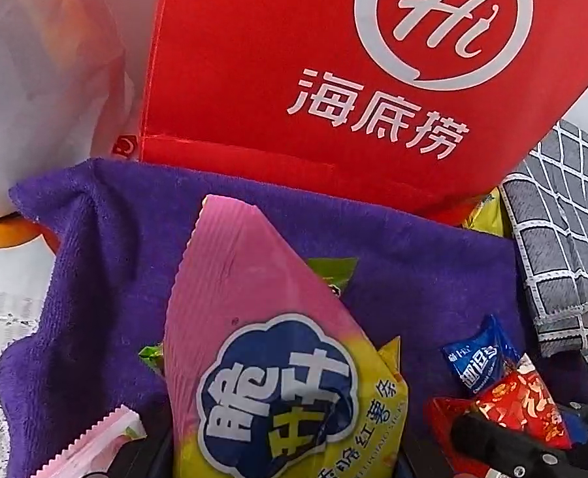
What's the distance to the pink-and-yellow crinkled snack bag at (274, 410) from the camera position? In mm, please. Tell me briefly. Close to 73 mm.
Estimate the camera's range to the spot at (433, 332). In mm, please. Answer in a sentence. I'd say 228 mm.
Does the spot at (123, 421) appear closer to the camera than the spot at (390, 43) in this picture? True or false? true
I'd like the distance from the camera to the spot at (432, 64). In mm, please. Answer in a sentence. That's 165 mm.
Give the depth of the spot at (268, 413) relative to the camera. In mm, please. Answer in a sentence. I'd estimate 73 mm.
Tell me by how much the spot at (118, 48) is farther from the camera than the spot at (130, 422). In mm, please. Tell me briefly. Roughly 70 mm.
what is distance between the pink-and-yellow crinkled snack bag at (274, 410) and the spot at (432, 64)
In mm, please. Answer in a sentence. I'd say 162 mm.
